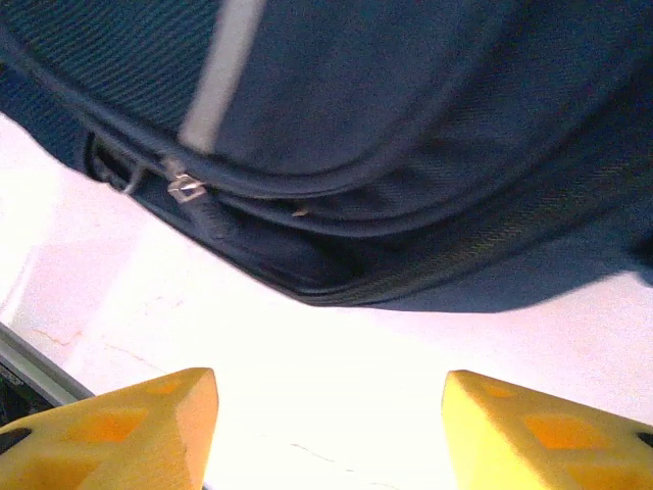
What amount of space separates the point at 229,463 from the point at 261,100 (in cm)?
23.2

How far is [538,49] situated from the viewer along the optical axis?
8.9 centimetres

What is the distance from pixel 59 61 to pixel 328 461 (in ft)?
0.70

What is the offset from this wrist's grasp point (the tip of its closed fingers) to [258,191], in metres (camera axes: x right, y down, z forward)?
(-0.020, -0.049, 0.020)

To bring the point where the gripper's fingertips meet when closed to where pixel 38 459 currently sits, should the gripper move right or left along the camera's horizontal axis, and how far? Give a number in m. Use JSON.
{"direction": "left", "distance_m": 0.043}

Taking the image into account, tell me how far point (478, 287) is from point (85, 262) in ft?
0.89

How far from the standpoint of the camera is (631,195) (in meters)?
0.09

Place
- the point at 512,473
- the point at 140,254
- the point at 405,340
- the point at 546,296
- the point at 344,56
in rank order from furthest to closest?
the point at 140,254
the point at 405,340
the point at 546,296
the point at 344,56
the point at 512,473

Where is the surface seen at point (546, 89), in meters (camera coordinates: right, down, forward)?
(0.052, -0.036, 0.092)

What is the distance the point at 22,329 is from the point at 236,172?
332 mm

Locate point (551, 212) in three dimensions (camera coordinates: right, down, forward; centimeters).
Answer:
(5.7, -0.8, 10.0)

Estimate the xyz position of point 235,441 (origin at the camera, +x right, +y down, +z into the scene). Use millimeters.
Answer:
(-55, 120, 244)

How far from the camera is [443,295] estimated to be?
0.429ft

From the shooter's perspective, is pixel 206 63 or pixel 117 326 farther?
pixel 117 326

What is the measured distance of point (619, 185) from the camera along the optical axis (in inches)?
3.60

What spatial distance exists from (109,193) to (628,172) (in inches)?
10.74

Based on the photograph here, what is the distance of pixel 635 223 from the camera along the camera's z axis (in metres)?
0.10

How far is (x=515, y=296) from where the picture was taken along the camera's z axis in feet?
0.42

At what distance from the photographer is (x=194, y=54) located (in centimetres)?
10.6

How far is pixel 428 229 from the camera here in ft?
0.40

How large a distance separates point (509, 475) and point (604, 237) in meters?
0.07

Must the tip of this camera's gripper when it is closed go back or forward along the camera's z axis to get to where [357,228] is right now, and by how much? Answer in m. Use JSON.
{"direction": "forward", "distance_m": 0.030}

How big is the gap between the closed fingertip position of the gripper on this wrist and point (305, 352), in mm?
121

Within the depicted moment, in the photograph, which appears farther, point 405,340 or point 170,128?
point 405,340

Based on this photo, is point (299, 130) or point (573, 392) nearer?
point (299, 130)

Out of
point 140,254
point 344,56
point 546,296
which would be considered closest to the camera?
point 344,56

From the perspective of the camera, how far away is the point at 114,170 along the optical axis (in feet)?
0.63
